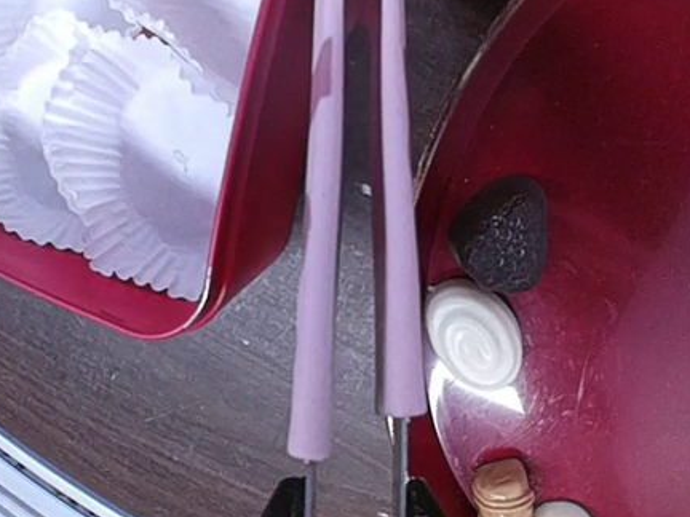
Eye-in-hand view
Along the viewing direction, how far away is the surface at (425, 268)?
16.4 cm
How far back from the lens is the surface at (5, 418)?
22.5 cm
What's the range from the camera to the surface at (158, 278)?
15.8 cm
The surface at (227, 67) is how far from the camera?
14.0 cm
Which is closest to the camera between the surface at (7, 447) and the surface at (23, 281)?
the surface at (23, 281)
